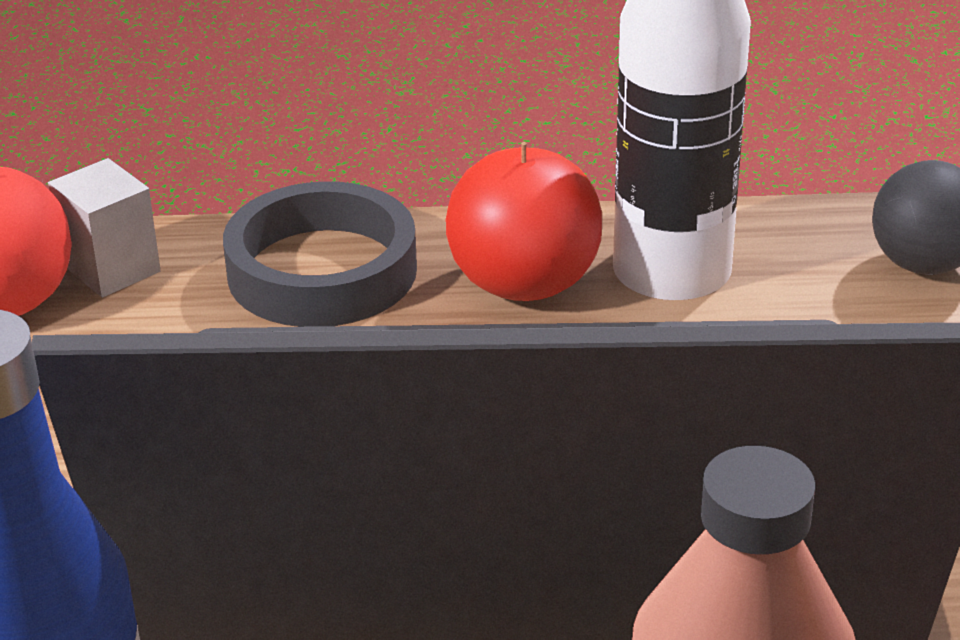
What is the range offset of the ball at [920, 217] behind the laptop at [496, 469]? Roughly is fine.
The ball at [920, 217] is farther by 0.27 m.
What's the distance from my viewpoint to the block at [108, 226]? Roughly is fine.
About 0.92 m.
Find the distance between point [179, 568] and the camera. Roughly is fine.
Somewhere near 0.67 m.
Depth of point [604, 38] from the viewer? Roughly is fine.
Close to 2.69 m.
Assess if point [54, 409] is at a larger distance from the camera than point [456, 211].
no
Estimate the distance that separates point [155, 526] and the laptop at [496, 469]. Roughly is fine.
Close to 0.12 m.
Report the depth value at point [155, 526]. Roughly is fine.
Maybe 0.65 m.
